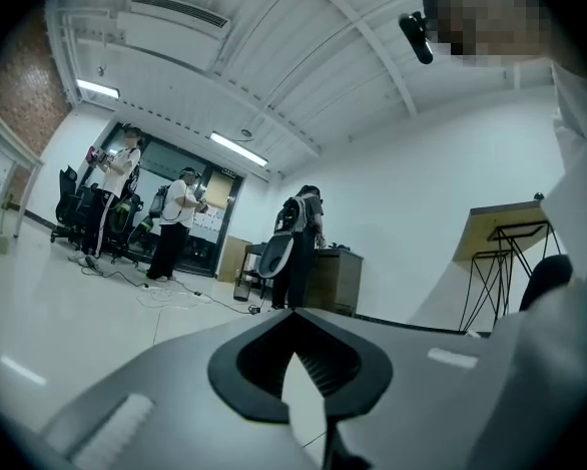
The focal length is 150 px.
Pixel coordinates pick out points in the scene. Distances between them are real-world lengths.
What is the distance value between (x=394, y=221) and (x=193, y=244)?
11.281 ft

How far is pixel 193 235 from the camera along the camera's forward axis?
2800 millimetres

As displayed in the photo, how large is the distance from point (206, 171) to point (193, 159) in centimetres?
43.1

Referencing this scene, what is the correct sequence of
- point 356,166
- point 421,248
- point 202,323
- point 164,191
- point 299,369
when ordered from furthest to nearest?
point 356,166
point 164,191
point 421,248
point 202,323
point 299,369

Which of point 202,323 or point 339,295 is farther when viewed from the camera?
point 339,295

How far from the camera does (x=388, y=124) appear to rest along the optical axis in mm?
1792

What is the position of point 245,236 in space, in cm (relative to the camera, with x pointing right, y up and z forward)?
(-104.3, -2.0, 322.4)

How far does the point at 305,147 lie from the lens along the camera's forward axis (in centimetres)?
257.7

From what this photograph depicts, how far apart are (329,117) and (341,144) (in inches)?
20.70

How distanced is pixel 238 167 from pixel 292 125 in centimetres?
167.0

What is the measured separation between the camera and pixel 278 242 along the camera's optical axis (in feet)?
4.57

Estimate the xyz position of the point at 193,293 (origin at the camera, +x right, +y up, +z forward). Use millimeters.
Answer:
(-1028, -602, 1330)

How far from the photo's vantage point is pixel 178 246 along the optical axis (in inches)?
59.51

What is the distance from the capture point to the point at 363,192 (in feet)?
6.11

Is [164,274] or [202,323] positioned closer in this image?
[202,323]

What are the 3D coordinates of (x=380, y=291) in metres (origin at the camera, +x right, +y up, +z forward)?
(0.882, -0.566, 1.371)

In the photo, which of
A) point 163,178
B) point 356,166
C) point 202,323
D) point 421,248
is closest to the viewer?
point 202,323

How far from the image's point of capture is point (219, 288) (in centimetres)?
204.0

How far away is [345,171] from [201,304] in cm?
249.6

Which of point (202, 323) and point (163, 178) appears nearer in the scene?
point (202, 323)

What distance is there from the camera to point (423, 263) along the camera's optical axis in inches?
45.01

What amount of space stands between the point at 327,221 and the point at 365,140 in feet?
4.77

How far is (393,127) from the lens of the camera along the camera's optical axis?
1.71 m
